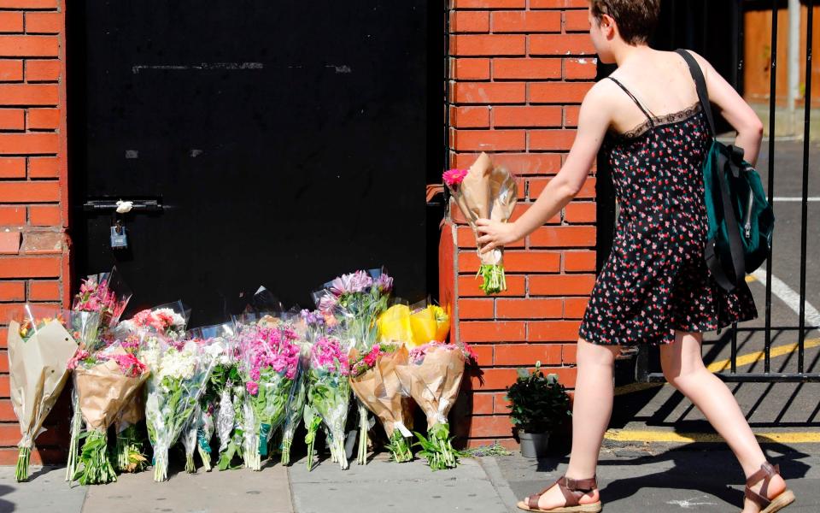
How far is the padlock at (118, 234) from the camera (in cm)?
984.4
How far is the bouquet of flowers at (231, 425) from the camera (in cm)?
949.2
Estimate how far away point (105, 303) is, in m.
9.61
